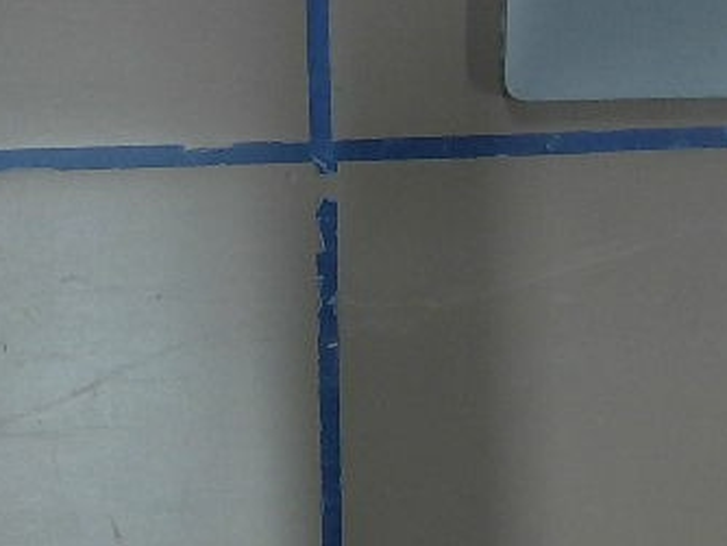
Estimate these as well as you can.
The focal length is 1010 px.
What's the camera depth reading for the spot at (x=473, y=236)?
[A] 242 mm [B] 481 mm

B

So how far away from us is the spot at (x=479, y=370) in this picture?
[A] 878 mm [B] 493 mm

B

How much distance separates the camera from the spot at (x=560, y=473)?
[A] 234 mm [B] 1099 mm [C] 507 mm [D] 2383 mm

C

